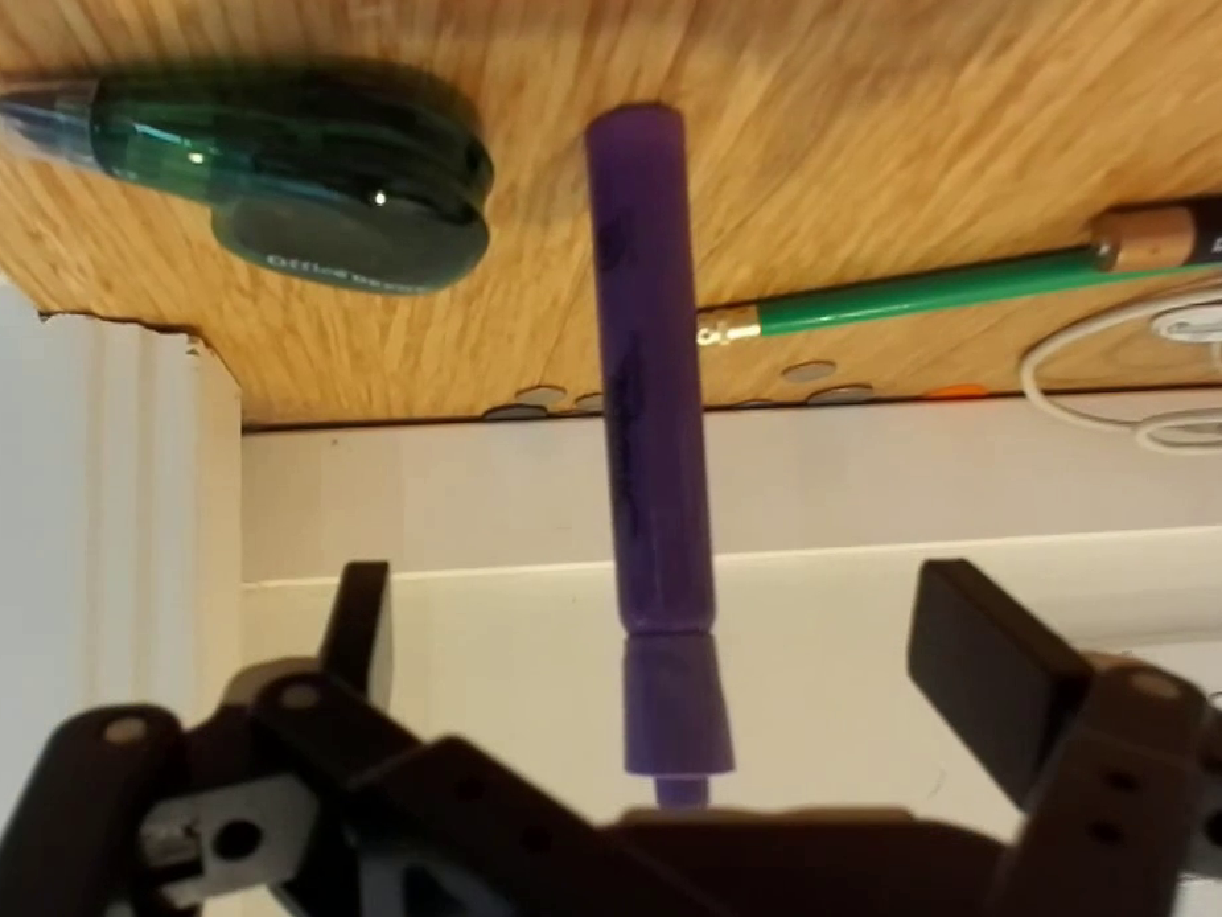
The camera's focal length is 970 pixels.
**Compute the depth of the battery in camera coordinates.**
Approx. 8.3 inches.

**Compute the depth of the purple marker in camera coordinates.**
Approx. 6.4 inches.

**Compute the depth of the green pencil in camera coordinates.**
Approx. 9.7 inches.

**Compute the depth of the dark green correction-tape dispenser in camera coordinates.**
Approx. 6.2 inches.

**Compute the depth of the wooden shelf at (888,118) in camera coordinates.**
Approx. 7.1 inches.

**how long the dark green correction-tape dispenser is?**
Approx. 3.1 inches.

